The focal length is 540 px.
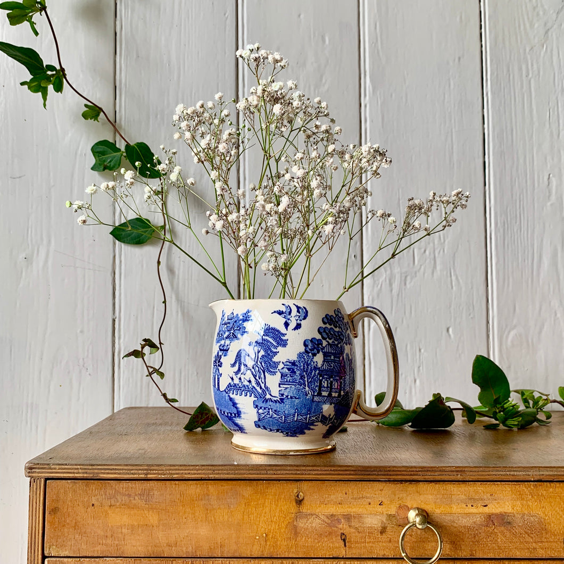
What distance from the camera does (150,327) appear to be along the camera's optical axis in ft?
3.06

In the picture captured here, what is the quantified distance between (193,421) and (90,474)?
202mm

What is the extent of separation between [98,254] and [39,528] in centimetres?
51

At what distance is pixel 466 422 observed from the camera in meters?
0.81

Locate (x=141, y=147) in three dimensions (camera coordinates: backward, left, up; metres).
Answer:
(-0.92, 0.24, 0.23)

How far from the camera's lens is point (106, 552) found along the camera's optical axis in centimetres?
52

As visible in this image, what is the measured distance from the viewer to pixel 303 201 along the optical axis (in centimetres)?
62

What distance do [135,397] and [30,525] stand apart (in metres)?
0.40

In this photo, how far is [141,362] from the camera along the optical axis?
0.93m

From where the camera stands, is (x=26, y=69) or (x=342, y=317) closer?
(x=342, y=317)

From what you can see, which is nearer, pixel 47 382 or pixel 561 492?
pixel 561 492

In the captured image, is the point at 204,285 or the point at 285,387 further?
the point at 204,285

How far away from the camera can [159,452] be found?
0.60m

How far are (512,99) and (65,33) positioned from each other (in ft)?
2.65

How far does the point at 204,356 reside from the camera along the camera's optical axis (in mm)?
932

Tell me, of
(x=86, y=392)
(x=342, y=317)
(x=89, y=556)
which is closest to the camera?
(x=89, y=556)

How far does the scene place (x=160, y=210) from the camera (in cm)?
93

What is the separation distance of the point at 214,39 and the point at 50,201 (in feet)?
1.34

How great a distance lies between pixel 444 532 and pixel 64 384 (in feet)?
2.19

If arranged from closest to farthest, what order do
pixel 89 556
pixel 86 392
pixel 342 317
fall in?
pixel 89 556
pixel 342 317
pixel 86 392

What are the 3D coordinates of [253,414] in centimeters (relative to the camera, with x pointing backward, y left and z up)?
(-58, 3, -14)

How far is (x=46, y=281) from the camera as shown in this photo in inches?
36.9

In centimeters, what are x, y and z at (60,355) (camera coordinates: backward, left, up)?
(-93, 38, -13)
